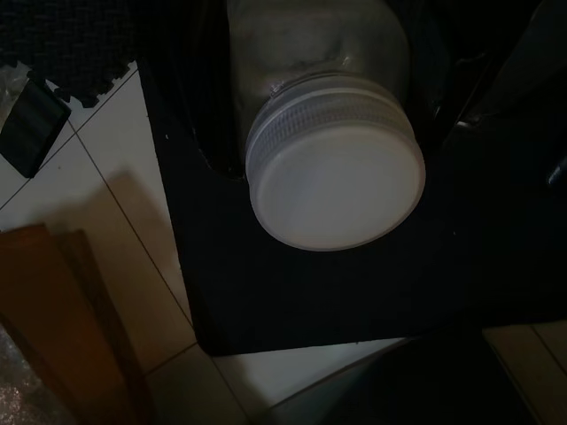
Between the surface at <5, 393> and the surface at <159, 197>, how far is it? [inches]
approximately 16.1 inches
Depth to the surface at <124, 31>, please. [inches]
approximately 26.8 inches
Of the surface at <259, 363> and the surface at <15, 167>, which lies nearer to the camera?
the surface at <259, 363>
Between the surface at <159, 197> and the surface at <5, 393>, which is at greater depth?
the surface at <159, 197>
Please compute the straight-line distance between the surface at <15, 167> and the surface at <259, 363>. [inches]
approximately 29.0 inches
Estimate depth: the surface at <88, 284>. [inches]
approximately 29.9 inches
